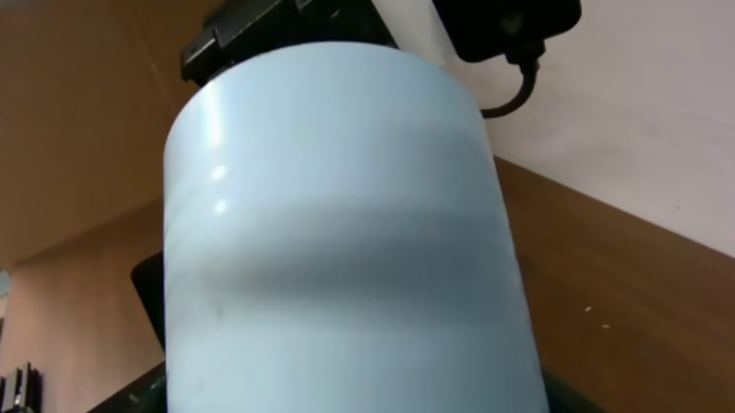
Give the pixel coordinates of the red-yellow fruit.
This photo doesn't show any red-yellow fruit.
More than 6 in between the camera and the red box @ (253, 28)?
This photo doesn't show any red box.
Locate the cup and estimate the distance from the camera (inches).
(348, 274), 3 in
